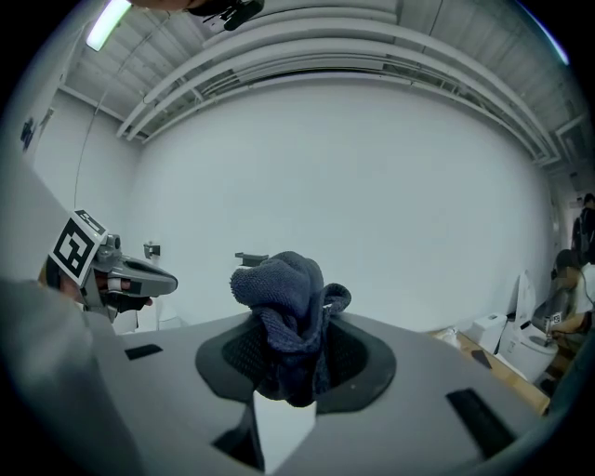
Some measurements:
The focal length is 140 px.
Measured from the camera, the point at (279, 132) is 0.809 metres away.
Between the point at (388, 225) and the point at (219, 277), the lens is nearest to the point at (388, 225).
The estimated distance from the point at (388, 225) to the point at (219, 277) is 1.069 metres.
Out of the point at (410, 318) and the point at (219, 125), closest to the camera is the point at (410, 318).
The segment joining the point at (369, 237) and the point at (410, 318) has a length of 0.550 metres.
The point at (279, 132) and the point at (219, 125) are 0.615 metres apart.
